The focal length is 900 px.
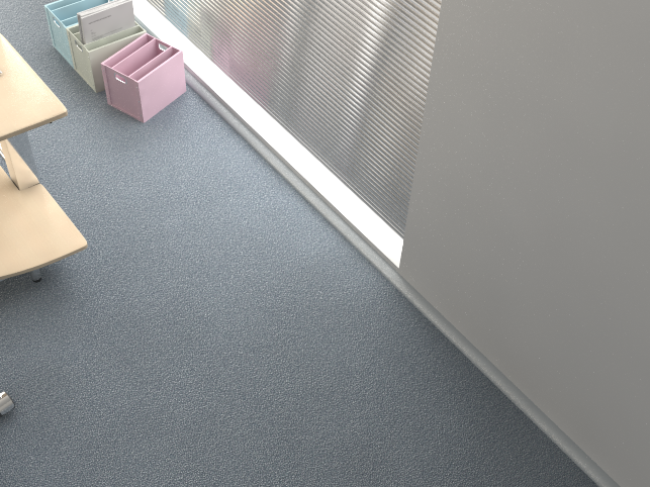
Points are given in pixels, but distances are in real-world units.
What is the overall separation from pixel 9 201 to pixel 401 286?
1.30 m

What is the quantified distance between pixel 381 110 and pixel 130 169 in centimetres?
103

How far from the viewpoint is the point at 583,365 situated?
7.72ft

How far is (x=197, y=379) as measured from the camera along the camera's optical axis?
268cm

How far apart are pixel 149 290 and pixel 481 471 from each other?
1.18 meters

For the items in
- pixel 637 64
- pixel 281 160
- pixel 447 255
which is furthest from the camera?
pixel 281 160

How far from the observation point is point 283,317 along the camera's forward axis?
2.84 metres

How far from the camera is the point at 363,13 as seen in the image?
2588 millimetres

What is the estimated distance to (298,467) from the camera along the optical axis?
250 centimetres

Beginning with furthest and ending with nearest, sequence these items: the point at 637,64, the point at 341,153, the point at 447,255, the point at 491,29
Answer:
1. the point at 341,153
2. the point at 447,255
3. the point at 491,29
4. the point at 637,64

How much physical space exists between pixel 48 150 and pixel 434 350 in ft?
5.25

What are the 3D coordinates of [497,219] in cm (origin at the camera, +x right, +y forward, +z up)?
(46, 238, 6)

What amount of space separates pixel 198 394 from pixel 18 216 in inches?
33.3

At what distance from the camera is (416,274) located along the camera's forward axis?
2852 mm

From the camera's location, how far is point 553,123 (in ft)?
6.73

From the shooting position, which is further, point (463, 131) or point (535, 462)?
point (535, 462)

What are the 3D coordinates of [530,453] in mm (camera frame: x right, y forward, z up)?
(589, 2552, -602)

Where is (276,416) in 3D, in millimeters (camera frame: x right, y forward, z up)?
(-140, 2600, -503)

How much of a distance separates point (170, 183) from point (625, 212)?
5.72 feet

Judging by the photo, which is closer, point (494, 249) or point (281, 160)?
point (494, 249)

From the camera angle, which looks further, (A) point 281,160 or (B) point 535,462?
(A) point 281,160

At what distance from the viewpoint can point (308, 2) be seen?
2796 mm

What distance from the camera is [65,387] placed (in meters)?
2.64
